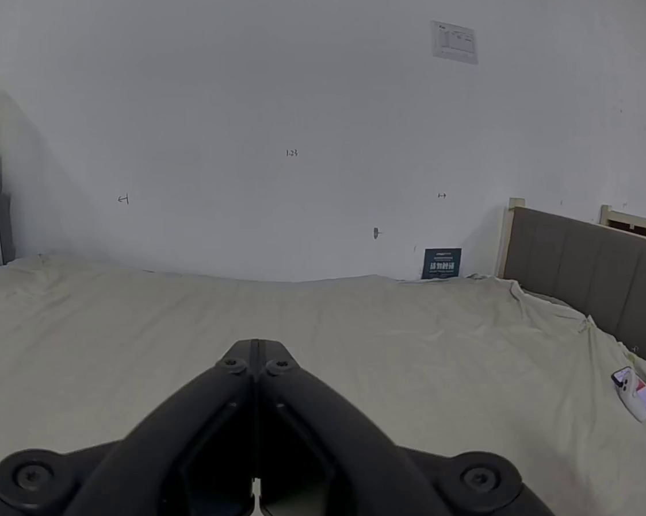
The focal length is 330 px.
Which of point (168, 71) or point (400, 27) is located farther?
point (400, 27)

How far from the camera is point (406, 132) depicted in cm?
117.2

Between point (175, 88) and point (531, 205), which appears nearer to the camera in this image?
point (175, 88)

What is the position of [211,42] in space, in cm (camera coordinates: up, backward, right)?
(78.5, -95.9, -38.6)

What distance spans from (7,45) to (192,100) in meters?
1.058

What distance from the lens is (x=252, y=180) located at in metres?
1.135

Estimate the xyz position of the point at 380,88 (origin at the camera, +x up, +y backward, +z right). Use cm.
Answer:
(62.3, -110.8, 23.9)

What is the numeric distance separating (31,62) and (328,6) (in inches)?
51.66

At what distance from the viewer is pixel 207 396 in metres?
0.079

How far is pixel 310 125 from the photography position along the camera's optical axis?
111.0 centimetres

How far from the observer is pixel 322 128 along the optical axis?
1.119m

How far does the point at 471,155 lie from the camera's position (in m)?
1.239

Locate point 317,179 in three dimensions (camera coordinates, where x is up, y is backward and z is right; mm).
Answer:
(285, -1170, -18)

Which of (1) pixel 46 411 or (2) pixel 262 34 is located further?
(2) pixel 262 34

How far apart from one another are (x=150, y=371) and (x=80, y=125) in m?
1.043

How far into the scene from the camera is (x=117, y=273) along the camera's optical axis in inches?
39.74

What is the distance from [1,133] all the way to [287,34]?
1367 millimetres

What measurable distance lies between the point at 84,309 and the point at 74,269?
0.343m

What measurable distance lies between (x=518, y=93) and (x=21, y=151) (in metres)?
2.245

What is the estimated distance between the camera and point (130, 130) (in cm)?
100.5

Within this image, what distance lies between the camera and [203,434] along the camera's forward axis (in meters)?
0.067
